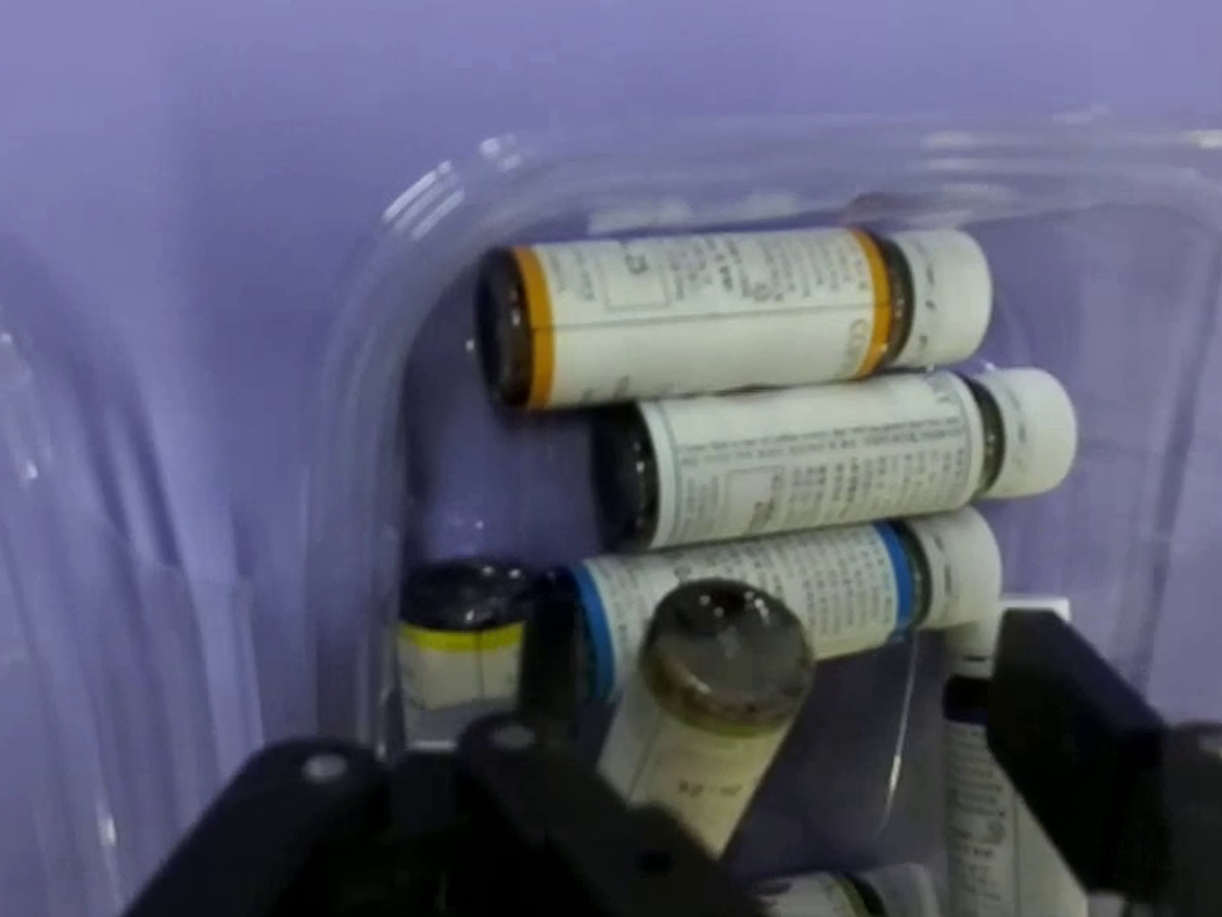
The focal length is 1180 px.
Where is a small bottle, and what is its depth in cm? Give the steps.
Location: (749, 309)
Endpoints: (479, 331), (992, 290)
Span in pixels = √((992 - 479)² + (331 - 290)²) = 515 px
True span ≈ 8.0 cm
Depth = focal length · true span / span in pixels = 1180 · 8.0 / 515 = 18.3 cm
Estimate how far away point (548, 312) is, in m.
0.163
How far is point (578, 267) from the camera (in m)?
0.166
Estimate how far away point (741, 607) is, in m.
0.157
